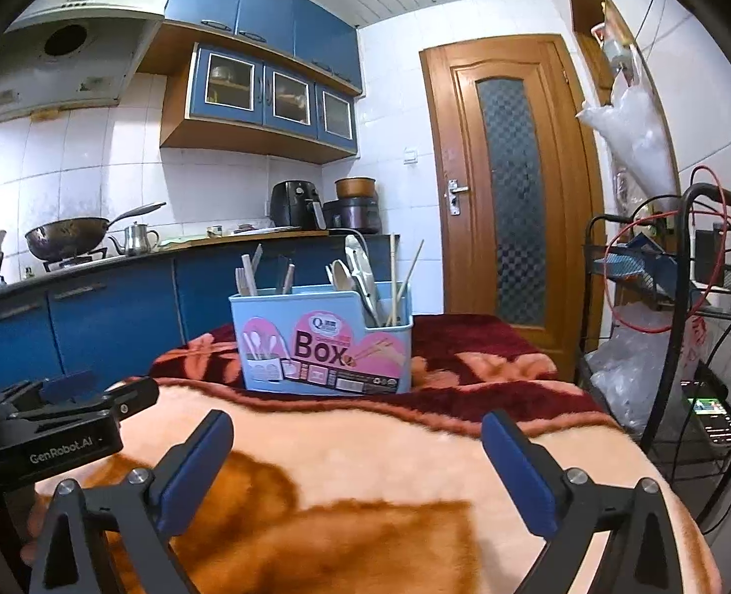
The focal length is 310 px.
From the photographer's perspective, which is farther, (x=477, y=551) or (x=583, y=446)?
(x=583, y=446)

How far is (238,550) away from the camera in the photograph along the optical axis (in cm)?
10.9

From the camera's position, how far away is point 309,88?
4.413 ft

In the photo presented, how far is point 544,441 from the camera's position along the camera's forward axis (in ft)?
0.61

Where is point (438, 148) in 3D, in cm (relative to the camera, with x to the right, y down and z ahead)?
(37.6, -77.1, 141.0)

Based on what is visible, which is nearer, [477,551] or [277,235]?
[477,551]

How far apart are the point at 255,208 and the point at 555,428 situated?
1.60 meters

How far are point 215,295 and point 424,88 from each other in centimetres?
155.1

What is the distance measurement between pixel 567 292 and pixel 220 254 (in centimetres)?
145.7

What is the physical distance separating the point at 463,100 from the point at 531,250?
830mm

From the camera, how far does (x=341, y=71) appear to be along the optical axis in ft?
4.70

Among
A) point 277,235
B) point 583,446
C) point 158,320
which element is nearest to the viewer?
point 583,446

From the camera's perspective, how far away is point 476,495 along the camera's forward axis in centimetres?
14.6

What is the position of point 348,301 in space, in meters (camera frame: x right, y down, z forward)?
(-0.016, 0.004, 0.280)

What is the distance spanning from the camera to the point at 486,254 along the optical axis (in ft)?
4.56

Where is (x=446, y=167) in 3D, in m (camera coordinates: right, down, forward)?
(0.404, -0.651, 1.394)

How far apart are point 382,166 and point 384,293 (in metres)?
1.55

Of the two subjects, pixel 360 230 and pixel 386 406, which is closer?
pixel 386 406

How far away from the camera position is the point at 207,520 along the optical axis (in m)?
0.13

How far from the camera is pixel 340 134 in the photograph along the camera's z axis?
5.203ft

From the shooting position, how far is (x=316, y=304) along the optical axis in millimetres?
284

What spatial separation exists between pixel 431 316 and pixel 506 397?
1.094 ft

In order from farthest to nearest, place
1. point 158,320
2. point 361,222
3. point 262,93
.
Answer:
point 361,222
point 262,93
point 158,320
